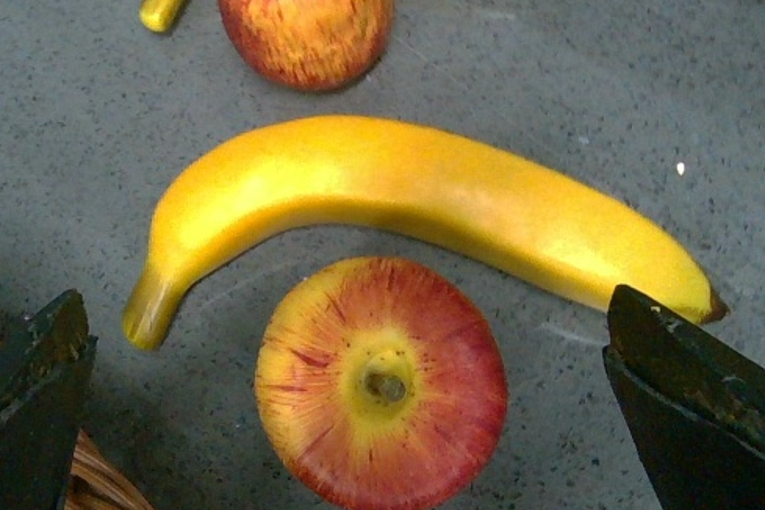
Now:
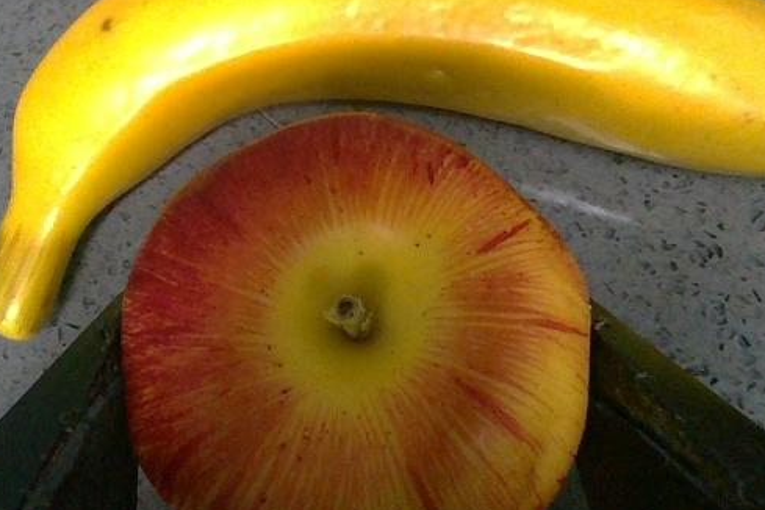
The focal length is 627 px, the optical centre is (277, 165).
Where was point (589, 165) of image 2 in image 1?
out of view
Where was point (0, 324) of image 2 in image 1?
[149, 19]
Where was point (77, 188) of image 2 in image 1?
out of view
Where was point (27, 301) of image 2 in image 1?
[162, 11]
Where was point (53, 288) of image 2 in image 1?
[173, 10]
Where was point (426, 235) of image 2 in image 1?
moved
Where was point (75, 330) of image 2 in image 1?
on the gripper
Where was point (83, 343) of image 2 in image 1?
on the gripper
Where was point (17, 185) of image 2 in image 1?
out of view
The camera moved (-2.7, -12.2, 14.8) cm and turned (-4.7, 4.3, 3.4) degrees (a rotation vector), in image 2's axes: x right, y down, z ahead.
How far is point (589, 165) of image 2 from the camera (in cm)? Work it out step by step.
In image 1: out of view, so can't triangulate
Estimated depth ≈ 14.5 cm
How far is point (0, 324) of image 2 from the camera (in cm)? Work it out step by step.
In image 1: (149, 19)
Lens distortion: small
Corrected for the turn = (149, 19) rotated by (4.7, -4.3, -3.4) degrees = (85, -30)
Disparity in y = -30 - 324 = -354 px
Pixels from centre = -30 - 165 = -195 px
Depth = (focal length · move down - pixels from centre · move ahead) / disparity = (627 · (-12.2) - (-195) · 14.8) / (-354) = (-7649.4 - (-2886)) / (-354) = -4763.4 / (-354) = 13.5 cm
